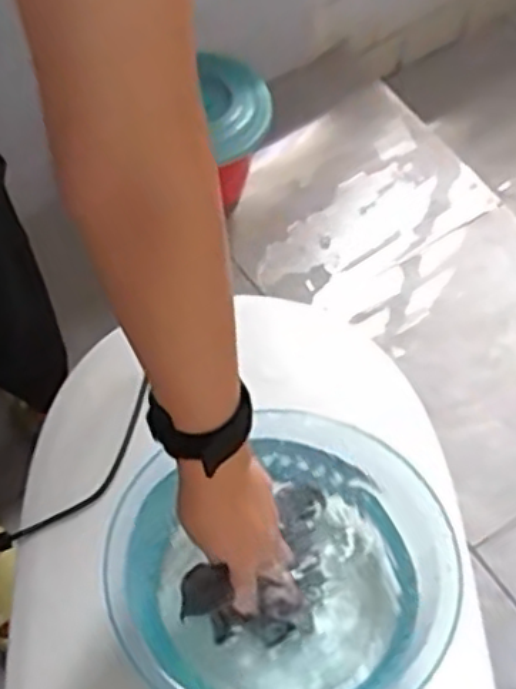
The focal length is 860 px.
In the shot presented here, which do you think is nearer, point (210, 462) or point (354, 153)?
point (210, 462)

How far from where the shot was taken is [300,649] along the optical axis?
585 millimetres

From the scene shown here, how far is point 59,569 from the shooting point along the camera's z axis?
2.097 feet

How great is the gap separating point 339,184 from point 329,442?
873mm

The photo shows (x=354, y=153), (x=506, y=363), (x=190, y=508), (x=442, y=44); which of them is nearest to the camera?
(x=190, y=508)

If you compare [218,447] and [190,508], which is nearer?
[218,447]

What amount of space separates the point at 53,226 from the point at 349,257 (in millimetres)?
490

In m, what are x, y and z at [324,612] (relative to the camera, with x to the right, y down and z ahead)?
(0.048, 0.189, 0.595)

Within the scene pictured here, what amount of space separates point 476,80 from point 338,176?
20.85 inches

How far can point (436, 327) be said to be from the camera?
1291 mm

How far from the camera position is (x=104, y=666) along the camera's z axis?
0.60 meters

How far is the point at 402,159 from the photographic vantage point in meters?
1.46

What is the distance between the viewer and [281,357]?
2.570 ft

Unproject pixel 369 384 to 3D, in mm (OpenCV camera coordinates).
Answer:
(96, 36, 762)

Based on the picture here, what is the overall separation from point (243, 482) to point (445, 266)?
2.859 ft

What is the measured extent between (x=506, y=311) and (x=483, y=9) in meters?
0.79

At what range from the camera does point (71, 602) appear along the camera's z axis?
62.8 cm

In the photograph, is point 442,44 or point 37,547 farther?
point 442,44

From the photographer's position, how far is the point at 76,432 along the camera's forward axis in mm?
721

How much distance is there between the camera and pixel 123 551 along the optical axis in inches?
22.39

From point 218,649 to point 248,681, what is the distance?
0.103ft

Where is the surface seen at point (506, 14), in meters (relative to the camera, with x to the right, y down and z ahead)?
(0.475, -0.625, 1.834)

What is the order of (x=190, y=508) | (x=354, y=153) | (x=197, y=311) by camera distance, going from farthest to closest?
1. (x=354, y=153)
2. (x=190, y=508)
3. (x=197, y=311)
